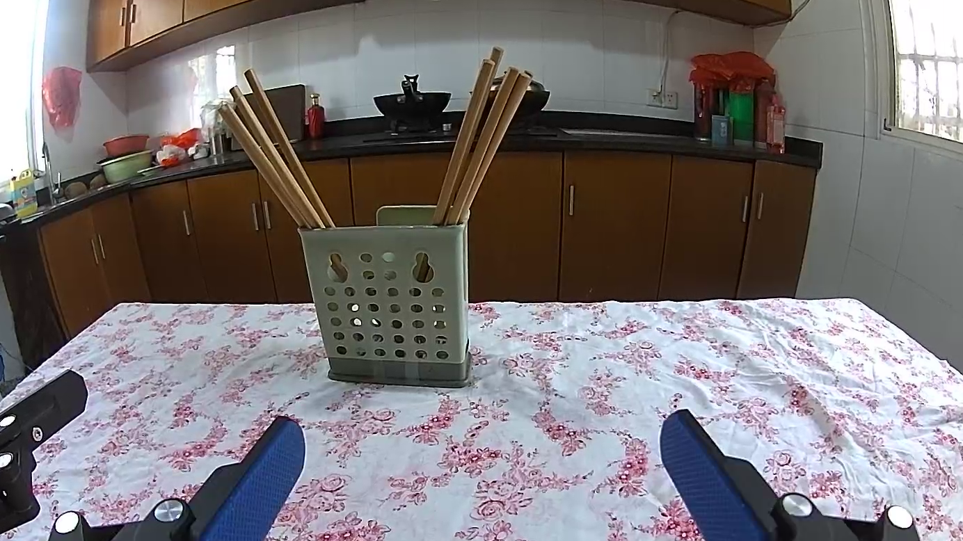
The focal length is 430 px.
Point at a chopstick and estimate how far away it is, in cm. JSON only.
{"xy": [478, 101], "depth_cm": 24.5}
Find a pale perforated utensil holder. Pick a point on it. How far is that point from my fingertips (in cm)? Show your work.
Where the fingertips would meet: pixel (487, 412), depth ≈ 12.9 cm
Pale perforated utensil holder: pixel (393, 323), depth ≈ 34.9 cm
Ahead = object depth - fingertip depth = 34.9 - 12.9 = 22.0 cm
Right of the fingertips ≈ -7.5 cm
Down from the fingertips ≈ -1.2 cm
Straight-line distance = √(ahead² + right² + down²) = √(22.0² + (-7.5)² + (-1.2)²) = 23.3 cm
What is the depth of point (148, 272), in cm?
159.3
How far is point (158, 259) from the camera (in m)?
1.569
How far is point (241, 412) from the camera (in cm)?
32.0
